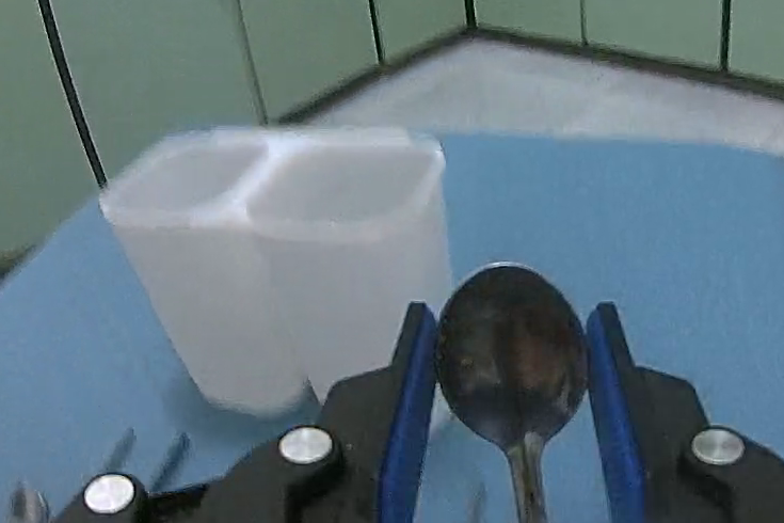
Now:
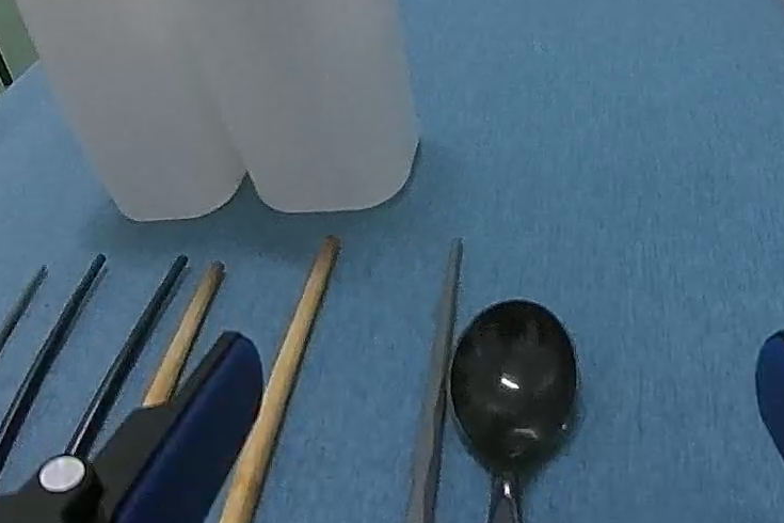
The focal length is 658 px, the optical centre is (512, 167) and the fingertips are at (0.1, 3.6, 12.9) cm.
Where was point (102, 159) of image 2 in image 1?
[188, 350]
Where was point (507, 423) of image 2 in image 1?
out of view
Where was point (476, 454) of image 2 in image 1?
out of view
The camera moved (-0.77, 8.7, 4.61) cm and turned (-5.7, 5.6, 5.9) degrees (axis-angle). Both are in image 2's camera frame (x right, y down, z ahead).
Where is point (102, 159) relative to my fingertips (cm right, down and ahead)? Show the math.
Match in image 1: (188, 350)
Lens distortion: too large to triangulate
Depth ≈ 23.8 cm
Right of the camera ≈ -17.2 cm
Down from the camera ≈ -0.3 cm
Offset = (right, down, depth) − fingertips = (-17.2, -0.3, 23.8) − (0.1, 3.6, 12.9) = (-17.3, -3.9, 10.9) cm
Would the fingertips close on that exact spot? no
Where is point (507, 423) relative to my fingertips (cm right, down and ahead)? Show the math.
Match in image 1: out of view, so can't triangulate
Depth ≈ 15.1 cm
Right of the camera ≈ -0.1 cm
Down from the camera ≈ 6.2 cm
Offset = (right, down, depth) − fingertips = (-0.1, 6.2, 15.1) − (0.1, 3.6, 12.9) = (-0.2, 2.6, 2.2) cm
Would the fingertips close on that exact spot? no
